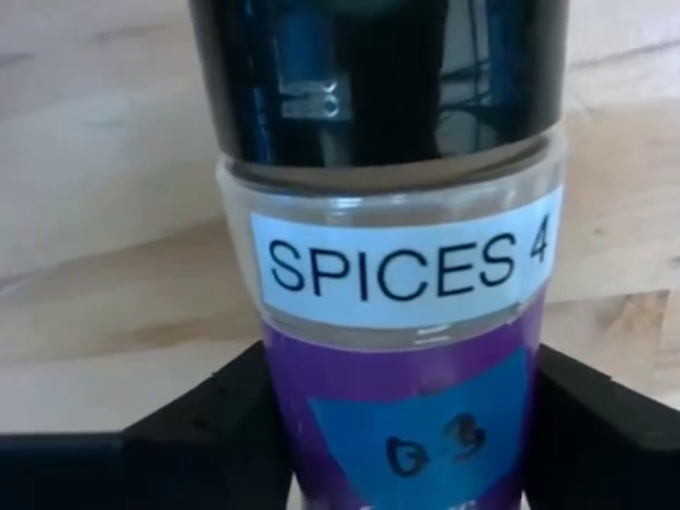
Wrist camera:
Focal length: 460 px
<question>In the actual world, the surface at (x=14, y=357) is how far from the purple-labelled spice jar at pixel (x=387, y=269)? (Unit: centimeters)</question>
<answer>10.5 cm</answer>
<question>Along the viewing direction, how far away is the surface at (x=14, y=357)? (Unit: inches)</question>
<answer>4.4 in</answer>
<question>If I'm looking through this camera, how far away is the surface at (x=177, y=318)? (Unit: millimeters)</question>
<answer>106 mm</answer>
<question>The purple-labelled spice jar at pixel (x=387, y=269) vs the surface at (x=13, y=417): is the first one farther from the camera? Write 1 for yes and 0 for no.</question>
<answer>0</answer>
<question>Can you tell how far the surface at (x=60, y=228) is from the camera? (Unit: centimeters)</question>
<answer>9.6 cm</answer>
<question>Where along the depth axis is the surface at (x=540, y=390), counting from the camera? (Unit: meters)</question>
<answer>0.076 m</answer>
